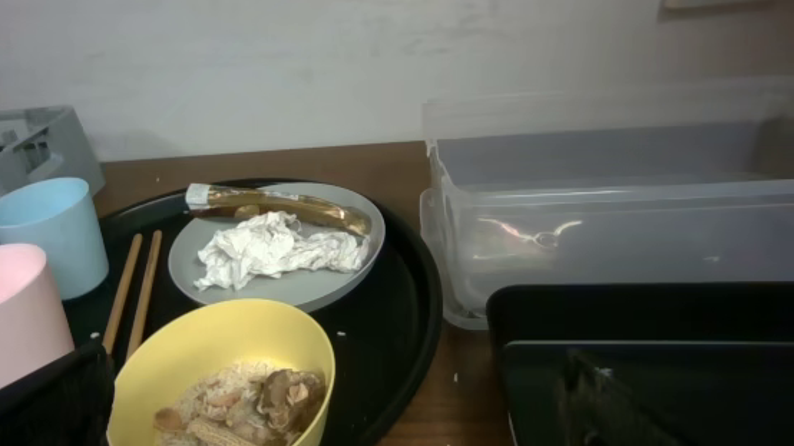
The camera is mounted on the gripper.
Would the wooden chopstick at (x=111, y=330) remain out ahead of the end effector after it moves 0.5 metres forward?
No

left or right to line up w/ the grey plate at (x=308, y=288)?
Confirmed: left.

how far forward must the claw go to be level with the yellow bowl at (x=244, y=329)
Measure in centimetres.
The yellow bowl at (x=244, y=329): 16.2 centimetres.

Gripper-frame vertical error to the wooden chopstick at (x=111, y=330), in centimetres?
The up/down move of the end effector in its own frame that lines it up with the wooden chopstick at (x=111, y=330) is 16.3 centimetres down.

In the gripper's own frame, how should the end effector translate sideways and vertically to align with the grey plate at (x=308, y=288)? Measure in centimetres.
The alignment correction needed for the grey plate at (x=308, y=288) in the gripper's frame is 2.0 centimetres to the left and 14.7 centimetres down.

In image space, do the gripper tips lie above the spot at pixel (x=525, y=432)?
Yes.

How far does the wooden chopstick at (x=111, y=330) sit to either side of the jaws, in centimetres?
For the wooden chopstick at (x=111, y=330): 16.8 centimetres to the left.

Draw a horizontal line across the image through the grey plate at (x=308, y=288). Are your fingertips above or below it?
In the image, the fingertips are below the grey plate at (x=308, y=288).

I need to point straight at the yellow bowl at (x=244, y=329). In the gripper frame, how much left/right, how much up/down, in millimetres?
Aligning the claw with the yellow bowl at (x=244, y=329) in the gripper frame takes 56 millimetres to the left and 125 millimetres down.

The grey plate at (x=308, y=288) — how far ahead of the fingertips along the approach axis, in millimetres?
236 millimetres or so.

